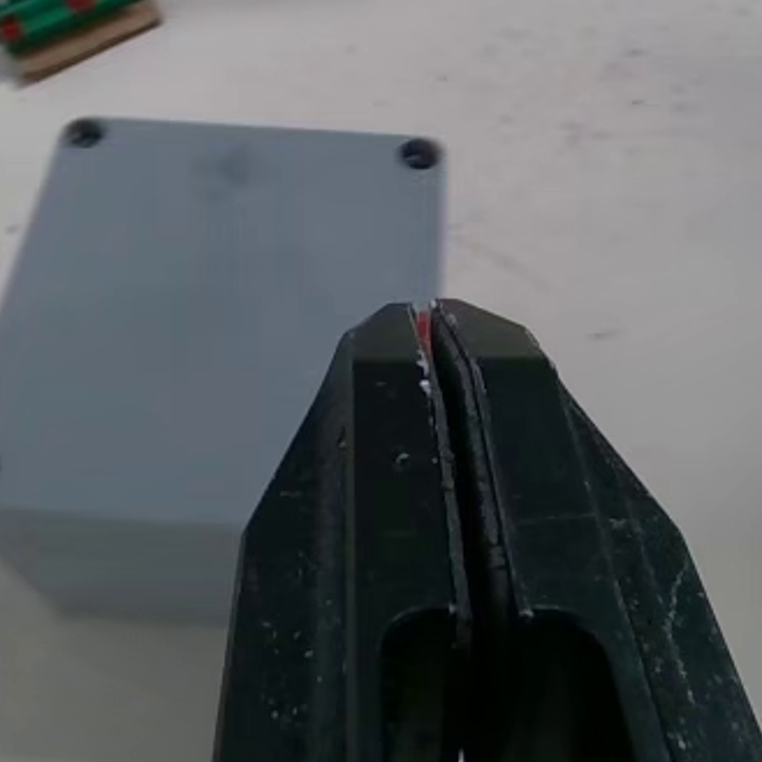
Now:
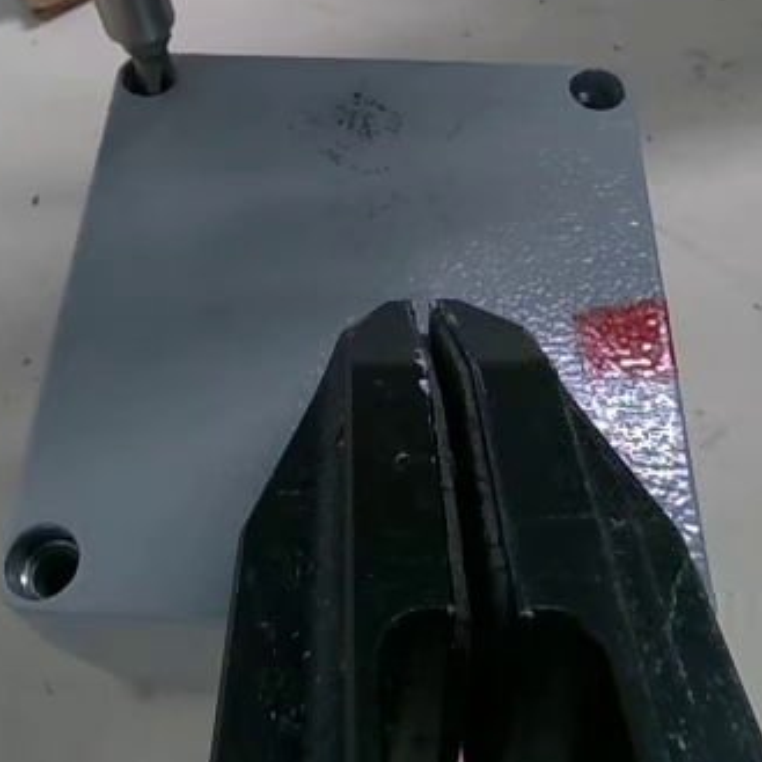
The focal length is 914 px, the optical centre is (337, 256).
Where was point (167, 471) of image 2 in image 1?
[62, 413]
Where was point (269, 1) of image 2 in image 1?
[218, 72]
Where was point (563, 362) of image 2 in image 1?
hidden
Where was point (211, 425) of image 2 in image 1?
[97, 383]
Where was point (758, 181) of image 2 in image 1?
[604, 233]
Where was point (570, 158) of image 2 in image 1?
[390, 203]
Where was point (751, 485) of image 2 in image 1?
hidden
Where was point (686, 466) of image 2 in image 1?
hidden
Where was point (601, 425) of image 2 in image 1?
hidden
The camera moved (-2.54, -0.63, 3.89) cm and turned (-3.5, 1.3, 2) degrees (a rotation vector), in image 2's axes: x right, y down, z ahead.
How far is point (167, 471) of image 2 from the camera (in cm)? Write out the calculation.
In image 1: (62, 413)
Lens distortion: small
Corrected for the turn = (62, 413) rotated by (3.5, -1.3, -2) degrees = (46, 367)
Parallax in x = 46 - 167 = -121 px
Pixels from centre = 46 - 337 = -291 px
Depth = (focal length * move right - pixels from centre * move ahead) / parallax = (914 * (-2.54) - (-291) * 3.89) / (-121) = (-2321.56 - (-1131.99)) / (-121) = -1189.57 / (-121) = 9.8 cm
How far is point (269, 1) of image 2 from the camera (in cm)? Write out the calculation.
In image 1: (218, 72)
Lens distortion: small
Corrected for the turn = (218, 72) rotated by (3.5, -1.3, -2) degrees = (188, 17)
Parallax in x = 188 - 269 = -81 px
Pixels from centre = 188 - 337 = -149 px
Depth = (focal length * move right - pixels from centre * move ahead) / parallax = (914 * (-2.54) - (-149) * 3.89) / (-81) = (-2321.56 - (-579.61)) / (-81) = -1741.95 / (-81) = 21.5 cm
